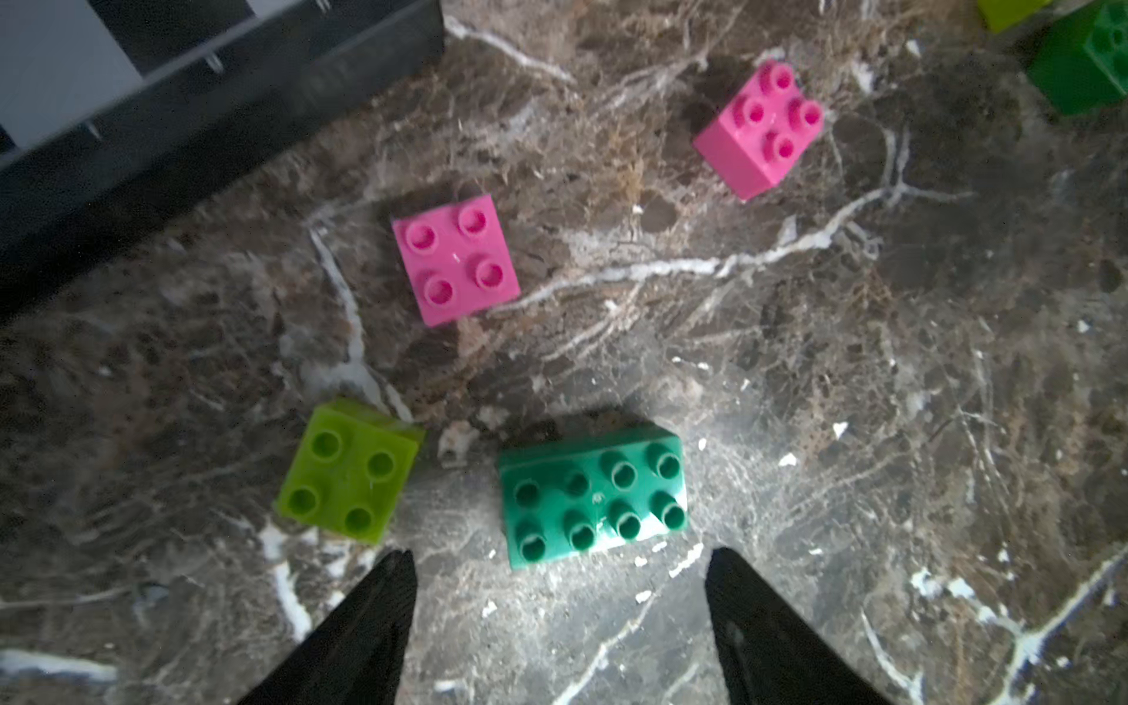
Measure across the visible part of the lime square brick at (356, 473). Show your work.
Actual size ≈ 3.2 cm
Edge pixels: (298, 449), (400, 492)
Size in the image = sqrt((400 - 298)^2 + (492 - 449)^2) = 111 px
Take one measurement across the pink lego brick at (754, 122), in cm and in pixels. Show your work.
Actual size ≈ 3.1 cm
Edge pixels: (731, 101), (796, 161)
Size in the image = sqrt((796 - 731)^2 + (161 - 101)^2) = 88 px
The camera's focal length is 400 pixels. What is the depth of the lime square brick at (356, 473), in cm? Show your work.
Distance from the camera = focal length * actual size / size in the image = 400 * 3.2 / 111 = 11.5 cm
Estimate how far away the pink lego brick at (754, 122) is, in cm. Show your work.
Distance from the camera = focal length * actual size / size in the image = 400 * 3.1 / 88 = 14.1 cm
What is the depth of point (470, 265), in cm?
12.5
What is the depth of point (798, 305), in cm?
16.8
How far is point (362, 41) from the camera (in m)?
0.110
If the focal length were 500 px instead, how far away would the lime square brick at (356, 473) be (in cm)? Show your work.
Distance from the camera = focal length * actual size / size in the image = 500 * 3.2 / 111 = 14.4 cm
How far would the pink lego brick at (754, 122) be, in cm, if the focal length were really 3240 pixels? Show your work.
Distance from the camera = focal length * actual size / size in the image = 3240 * 3.1 / 88 = 114.1 cm
